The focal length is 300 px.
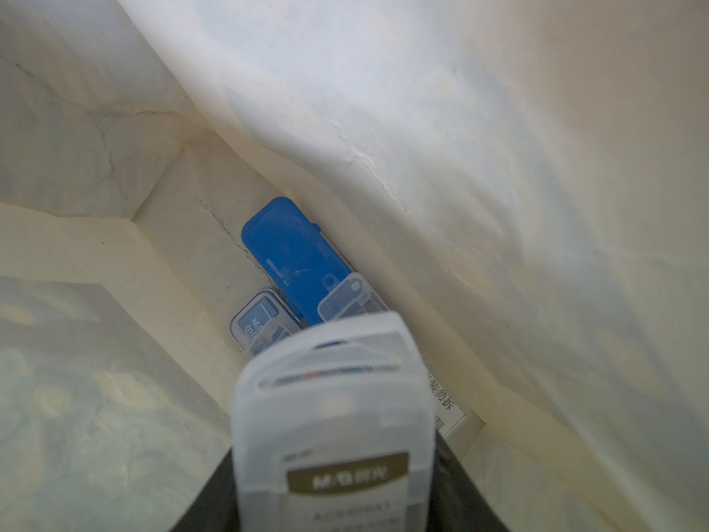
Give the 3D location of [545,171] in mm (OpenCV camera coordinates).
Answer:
(44, -20, 71)

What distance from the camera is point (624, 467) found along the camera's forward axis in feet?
0.359

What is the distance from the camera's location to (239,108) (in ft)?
0.490

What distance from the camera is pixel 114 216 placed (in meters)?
0.227

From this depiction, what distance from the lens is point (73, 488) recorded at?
8.0cm

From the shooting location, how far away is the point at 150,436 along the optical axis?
4.32 inches

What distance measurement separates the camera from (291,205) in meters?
0.229

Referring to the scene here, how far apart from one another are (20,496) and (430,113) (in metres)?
0.149

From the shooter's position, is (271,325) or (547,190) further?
(271,325)

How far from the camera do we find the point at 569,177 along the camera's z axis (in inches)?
2.60

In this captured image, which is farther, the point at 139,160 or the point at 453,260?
the point at 139,160

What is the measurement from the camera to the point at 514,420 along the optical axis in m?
0.204

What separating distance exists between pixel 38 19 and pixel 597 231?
216 millimetres

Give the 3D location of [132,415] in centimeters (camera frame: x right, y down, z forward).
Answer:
(-8.7, 5.4, 11.1)

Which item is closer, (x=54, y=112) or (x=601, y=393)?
(x=601, y=393)

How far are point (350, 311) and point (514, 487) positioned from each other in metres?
0.150

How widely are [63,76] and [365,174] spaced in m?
0.168

